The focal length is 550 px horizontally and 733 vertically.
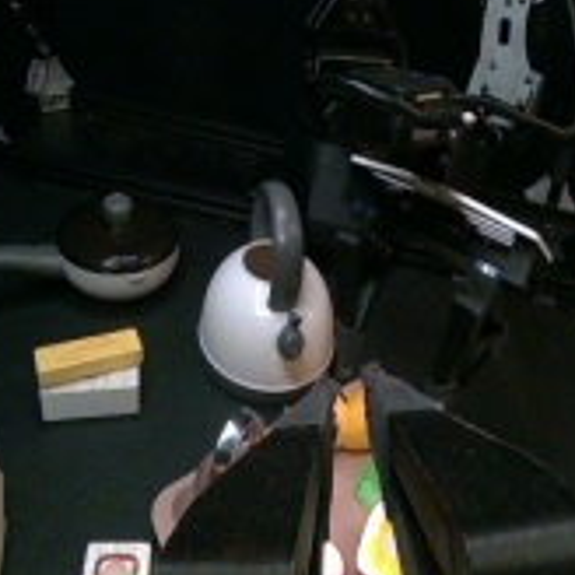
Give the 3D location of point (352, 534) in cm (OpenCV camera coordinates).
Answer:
(4.6, 13.1, 37.9)

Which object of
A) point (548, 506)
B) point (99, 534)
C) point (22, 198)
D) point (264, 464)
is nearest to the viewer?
point (548, 506)

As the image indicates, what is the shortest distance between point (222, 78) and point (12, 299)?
39.6cm

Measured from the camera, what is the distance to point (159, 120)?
0.827 metres

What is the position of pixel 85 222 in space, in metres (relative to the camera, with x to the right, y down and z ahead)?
(-0.192, -0.046, 0.540)

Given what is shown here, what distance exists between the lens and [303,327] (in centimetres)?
44.7

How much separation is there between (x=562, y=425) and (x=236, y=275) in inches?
12.55

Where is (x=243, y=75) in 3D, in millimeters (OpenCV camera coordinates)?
(-61, -227, 794)

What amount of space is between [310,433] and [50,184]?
2.151ft

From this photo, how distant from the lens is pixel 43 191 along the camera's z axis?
0.670 m

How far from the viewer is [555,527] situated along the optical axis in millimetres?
70

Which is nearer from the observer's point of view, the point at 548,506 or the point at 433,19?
the point at 548,506

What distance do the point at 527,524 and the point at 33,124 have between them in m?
0.823

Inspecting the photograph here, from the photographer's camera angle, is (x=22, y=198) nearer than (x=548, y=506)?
No

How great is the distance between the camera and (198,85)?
81.3 centimetres

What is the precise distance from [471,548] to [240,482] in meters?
0.040

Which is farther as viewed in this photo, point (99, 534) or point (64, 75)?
point (64, 75)

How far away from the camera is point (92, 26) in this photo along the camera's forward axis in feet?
2.654

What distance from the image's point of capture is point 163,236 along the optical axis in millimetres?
544

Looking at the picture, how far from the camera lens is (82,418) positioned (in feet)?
1.432

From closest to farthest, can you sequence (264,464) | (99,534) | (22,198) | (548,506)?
(548,506) < (264,464) < (99,534) < (22,198)

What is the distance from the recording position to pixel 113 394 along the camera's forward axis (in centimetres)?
43.0

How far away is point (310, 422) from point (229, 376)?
1.147ft
